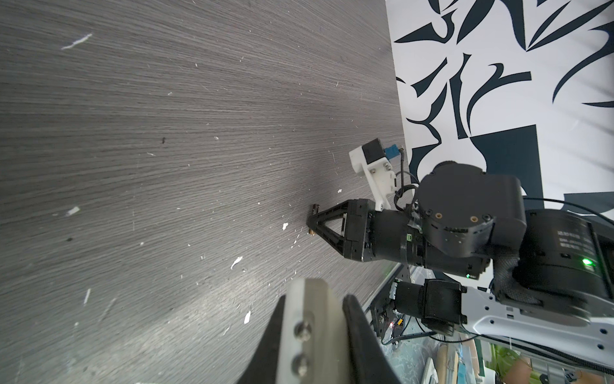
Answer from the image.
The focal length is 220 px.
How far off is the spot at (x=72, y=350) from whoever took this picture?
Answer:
Approximately 160 mm.
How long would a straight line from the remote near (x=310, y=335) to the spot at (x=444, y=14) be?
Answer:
I'd say 813 mm.
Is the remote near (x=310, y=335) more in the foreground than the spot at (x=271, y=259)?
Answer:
yes
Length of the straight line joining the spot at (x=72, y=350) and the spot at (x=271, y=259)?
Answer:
They're about 167 mm apart.
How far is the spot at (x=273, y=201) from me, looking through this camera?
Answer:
Looks like 285 mm.
